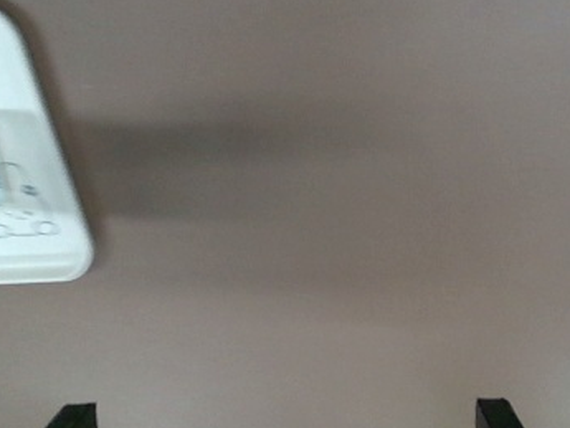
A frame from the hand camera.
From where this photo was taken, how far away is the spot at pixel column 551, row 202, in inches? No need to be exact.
16
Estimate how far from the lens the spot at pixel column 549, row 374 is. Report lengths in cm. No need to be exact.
49
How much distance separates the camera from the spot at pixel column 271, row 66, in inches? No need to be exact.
16
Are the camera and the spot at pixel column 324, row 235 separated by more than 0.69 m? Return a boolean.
false
